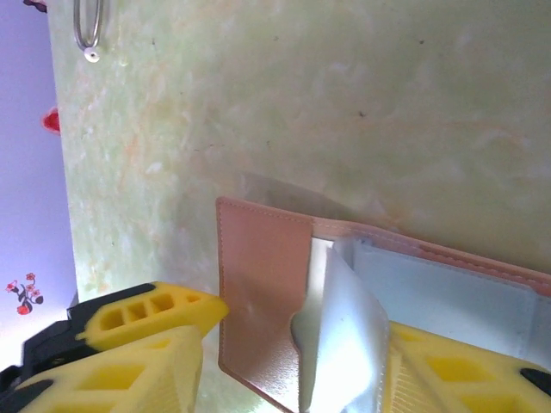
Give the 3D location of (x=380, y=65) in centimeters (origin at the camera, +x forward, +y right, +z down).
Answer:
(11.9, 3.6, -5.0)

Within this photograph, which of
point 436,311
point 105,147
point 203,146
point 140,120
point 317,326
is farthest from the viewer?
point 105,147

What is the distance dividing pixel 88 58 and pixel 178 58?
0.438 feet

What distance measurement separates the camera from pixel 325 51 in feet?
0.44

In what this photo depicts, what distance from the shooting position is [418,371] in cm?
6.4

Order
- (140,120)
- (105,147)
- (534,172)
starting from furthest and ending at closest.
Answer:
(105,147) → (140,120) → (534,172)

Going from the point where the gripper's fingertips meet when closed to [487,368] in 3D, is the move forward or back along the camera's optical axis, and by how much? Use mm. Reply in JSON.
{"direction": "back", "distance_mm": 28}

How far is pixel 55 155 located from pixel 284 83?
52.2cm

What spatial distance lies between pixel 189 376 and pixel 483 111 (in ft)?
0.36

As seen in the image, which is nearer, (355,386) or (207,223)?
(355,386)

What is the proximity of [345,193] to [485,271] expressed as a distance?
5.6cm

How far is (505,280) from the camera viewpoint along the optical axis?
0.10 metres

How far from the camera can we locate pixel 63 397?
2.35 inches

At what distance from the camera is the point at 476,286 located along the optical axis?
104 millimetres

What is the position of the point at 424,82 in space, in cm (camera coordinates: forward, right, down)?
(10.9, 4.8, -4.1)

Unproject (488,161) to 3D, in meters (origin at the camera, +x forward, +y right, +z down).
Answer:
(0.099, 0.063, -0.014)

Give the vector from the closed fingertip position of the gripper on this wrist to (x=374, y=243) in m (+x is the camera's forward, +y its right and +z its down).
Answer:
(0.036, 0.035, -0.023)

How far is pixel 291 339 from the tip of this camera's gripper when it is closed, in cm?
6.9

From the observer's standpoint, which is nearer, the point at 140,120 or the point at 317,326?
the point at 317,326

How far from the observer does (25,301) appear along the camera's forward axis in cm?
54.0

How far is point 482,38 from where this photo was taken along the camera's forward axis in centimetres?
9.6

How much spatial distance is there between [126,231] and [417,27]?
0.30 meters

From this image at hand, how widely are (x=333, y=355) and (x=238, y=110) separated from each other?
12.7 cm

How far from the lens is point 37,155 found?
51.5cm

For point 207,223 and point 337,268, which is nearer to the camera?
point 337,268

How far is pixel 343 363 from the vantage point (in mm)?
119

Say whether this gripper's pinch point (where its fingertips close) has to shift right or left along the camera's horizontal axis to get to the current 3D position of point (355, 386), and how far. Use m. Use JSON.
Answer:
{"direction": "right", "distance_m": 0.025}
